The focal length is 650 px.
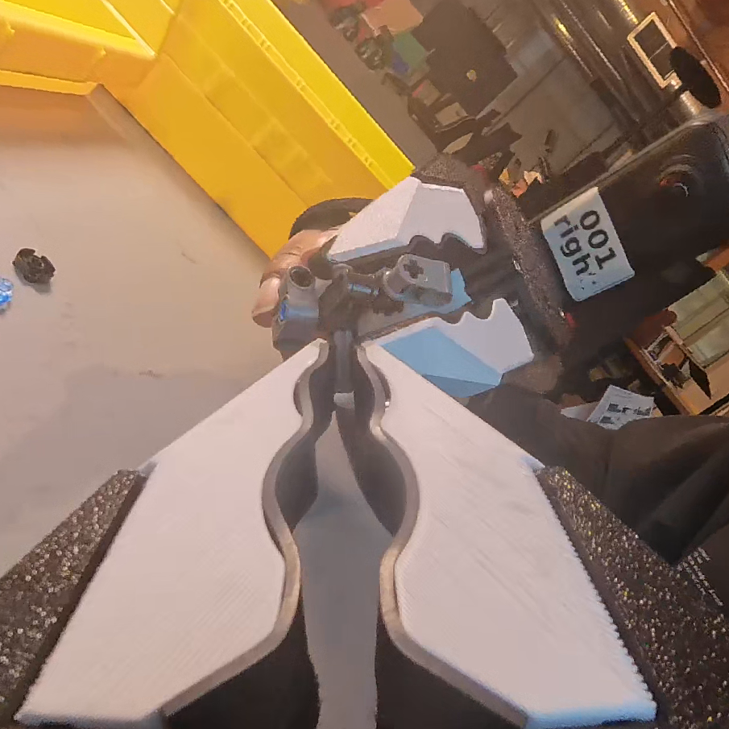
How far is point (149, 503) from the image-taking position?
0.290 feet

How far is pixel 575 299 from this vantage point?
28.6 centimetres

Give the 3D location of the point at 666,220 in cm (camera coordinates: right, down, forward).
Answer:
(11.4, -5.3, 25.1)

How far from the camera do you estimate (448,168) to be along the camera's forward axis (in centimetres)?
24.0

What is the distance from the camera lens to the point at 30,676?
65mm

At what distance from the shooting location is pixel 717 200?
0.778 feet

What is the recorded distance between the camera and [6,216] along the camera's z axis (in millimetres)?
292

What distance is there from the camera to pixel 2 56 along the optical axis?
0.310 metres

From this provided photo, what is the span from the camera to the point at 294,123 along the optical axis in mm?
448

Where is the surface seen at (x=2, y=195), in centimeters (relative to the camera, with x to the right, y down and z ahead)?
(-16.4, -7.5, 29.8)

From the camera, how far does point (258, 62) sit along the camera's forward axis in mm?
436

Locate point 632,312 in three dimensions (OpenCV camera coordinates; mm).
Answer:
(525, -95, 1286)
